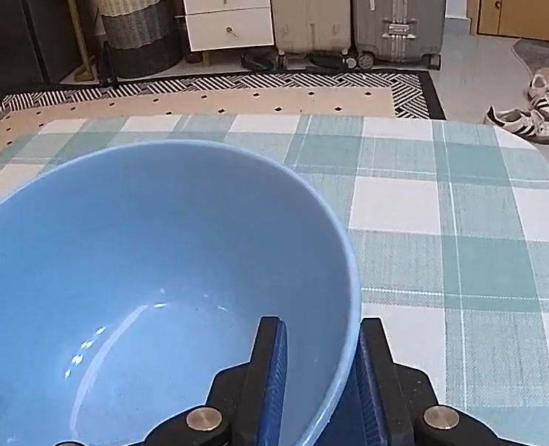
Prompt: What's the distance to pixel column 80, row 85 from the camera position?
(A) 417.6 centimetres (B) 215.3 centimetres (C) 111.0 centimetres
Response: B

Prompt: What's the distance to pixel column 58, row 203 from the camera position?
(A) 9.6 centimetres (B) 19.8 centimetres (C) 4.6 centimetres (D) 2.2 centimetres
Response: B

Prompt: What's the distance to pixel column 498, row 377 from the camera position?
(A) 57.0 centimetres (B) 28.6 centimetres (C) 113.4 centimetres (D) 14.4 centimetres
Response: B

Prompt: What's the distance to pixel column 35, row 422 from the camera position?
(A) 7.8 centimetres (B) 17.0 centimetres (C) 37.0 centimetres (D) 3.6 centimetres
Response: B

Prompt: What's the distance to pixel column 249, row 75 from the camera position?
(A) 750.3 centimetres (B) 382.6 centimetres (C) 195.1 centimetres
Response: C

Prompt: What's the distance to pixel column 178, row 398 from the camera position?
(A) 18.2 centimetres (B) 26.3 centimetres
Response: A

